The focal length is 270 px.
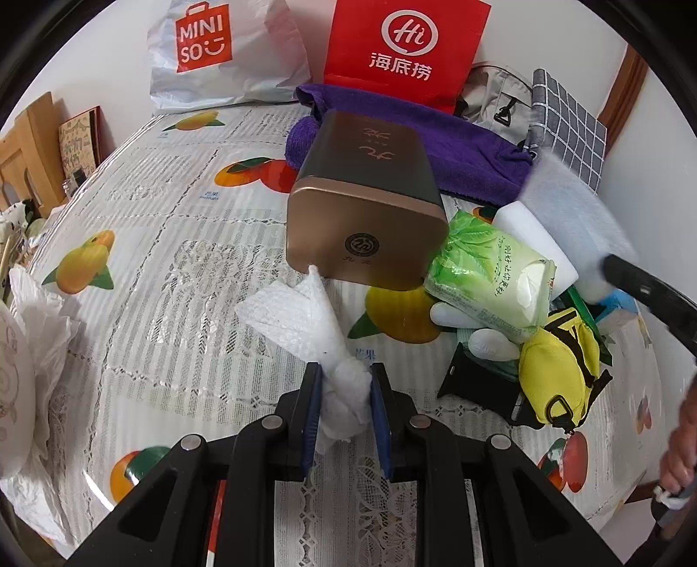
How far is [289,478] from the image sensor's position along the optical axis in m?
0.062

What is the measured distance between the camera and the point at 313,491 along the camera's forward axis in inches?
3.97

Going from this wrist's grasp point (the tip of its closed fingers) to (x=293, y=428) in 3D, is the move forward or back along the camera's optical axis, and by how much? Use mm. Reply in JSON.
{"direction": "back", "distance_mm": 58}

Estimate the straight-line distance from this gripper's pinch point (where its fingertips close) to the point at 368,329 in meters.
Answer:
0.031

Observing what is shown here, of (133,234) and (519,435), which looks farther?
(133,234)

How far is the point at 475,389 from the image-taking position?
139 millimetres

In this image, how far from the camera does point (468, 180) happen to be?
0.225 metres

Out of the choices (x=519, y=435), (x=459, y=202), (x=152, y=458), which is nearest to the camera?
(x=152, y=458)

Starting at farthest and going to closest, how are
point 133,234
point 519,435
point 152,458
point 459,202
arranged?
point 459,202 > point 133,234 > point 519,435 > point 152,458

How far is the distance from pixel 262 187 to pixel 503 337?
0.204 meters

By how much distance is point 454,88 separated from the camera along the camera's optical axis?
0.309m

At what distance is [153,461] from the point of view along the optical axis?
0.089m

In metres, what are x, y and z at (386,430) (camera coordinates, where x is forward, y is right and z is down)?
(0.073, 0.012, 0.038)

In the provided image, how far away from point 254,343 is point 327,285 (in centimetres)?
5.6

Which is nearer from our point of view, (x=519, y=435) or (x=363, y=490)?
(x=363, y=490)

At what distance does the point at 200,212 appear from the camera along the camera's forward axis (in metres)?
0.174

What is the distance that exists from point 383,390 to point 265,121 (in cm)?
33.3

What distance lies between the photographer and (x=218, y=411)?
0.365 feet

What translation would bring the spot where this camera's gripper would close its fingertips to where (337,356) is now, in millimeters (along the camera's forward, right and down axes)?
(-7, -3, -10)

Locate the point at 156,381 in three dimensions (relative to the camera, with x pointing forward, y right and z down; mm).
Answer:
(110, -98, 41)

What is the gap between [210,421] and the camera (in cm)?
10.8

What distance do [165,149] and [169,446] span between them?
0.294 metres

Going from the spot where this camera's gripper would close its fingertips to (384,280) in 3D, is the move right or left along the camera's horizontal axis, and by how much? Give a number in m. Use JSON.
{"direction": "right", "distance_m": 0.024}

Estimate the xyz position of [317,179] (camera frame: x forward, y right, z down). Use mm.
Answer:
(116, -12, -58)

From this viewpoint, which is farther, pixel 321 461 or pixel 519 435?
pixel 519 435

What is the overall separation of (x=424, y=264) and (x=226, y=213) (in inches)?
5.69

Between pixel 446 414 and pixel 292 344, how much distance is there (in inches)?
3.62
